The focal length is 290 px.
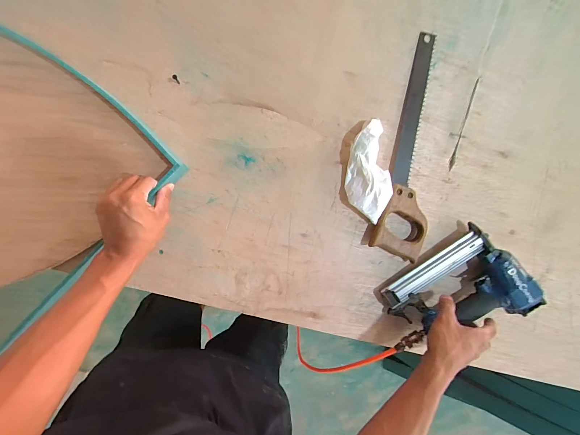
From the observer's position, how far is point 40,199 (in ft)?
1.49

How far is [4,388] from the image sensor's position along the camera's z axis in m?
0.26

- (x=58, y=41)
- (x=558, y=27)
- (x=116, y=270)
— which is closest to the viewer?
(x=116, y=270)

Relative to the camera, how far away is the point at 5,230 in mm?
451

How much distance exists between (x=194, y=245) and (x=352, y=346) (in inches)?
43.15

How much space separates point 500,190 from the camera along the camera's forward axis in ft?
1.69

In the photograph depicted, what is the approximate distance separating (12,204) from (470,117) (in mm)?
771

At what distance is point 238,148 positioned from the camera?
48.3cm

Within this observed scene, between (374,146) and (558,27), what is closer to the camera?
(374,146)

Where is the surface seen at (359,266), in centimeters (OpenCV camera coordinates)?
(12.5, 8.7, 51.5)

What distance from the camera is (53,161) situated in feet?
1.47

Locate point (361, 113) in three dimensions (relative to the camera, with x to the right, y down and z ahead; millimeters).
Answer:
(122, -179, 492)

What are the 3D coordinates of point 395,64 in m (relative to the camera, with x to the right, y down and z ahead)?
(0.179, -0.260, 0.487)

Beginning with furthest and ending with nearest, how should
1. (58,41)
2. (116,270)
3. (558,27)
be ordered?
(558,27) > (58,41) > (116,270)

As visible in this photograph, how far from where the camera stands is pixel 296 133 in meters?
0.49

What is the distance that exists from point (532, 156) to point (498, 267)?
0.711 ft

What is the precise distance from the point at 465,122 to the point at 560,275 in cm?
33.3

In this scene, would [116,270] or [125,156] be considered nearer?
[116,270]

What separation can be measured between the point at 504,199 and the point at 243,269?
48.6 cm

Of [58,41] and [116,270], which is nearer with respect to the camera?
[116,270]

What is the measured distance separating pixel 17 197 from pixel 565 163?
3.080 feet

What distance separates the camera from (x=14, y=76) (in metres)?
0.43

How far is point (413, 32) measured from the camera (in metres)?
0.48
